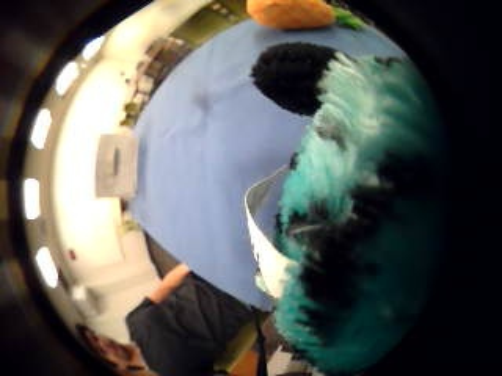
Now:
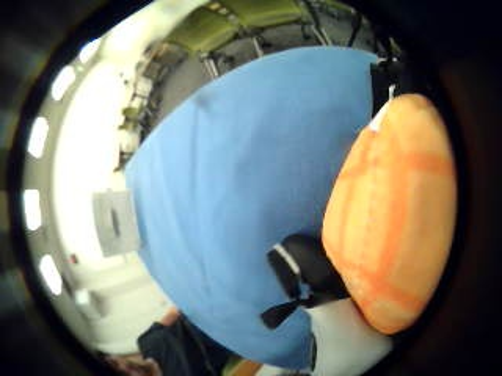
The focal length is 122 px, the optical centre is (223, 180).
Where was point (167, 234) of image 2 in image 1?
[172, 123]
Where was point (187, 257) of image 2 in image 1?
[190, 118]
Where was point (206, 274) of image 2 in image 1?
[208, 113]
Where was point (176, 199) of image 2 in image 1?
[188, 83]
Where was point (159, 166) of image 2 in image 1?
[173, 81]
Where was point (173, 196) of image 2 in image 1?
[185, 84]
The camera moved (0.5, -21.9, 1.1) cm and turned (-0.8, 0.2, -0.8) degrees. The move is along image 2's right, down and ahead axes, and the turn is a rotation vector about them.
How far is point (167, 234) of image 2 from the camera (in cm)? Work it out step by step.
In image 1: (172, 123)
Lens distortion: too large to triangulate
Estimated depth ≈ 20.2 cm
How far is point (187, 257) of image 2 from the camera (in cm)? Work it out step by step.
In image 1: (190, 118)
Lens distortion: too large to triangulate
Estimated depth ≈ 16.1 cm
